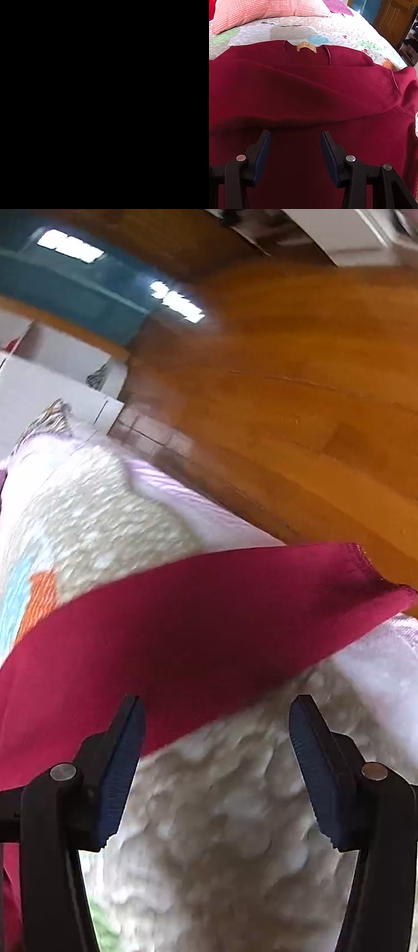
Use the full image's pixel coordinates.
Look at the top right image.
Input: How far does the camera sit from the tan label near x=307, y=45? (Unit: centimetres) Just the number.
Output: 24.6
Input: How far away from the viewer does the dark red sweatshirt near x=296, y=83 sit? (Unit: centimetres) Just the number.
Output: 15.9
Input: 4 centimetres — is the surface at x=340, y=173 closer than that to the camera? Write 1 for yes and 0 for no.
Output: 0
Input: Please report the distance between the lens and the surface at x=258, y=152. (Unit: centimetres) Just the number.
Output: 7.9
Input: Quick sanity check: the surface at x=312, y=119 more than 30 centimetres out from the camera? Write 1 for yes and 0 for no.
Output: 0
Input: From where this photo was taken, how far away is the surface at x=234, y=153? (Unit: centimetres) Just the number.
Output: 11.7
Input: Between the tan label near x=307, y=45 and the dark red sweatshirt near x=296, y=83, what's the distance? (Unit: centimetres) Just the number.
Output: 13.0
Input: Looking at this photo, what's the depth of the surface at x=231, y=4? (Unit: centimetres) Just the number.
Output: 21.5
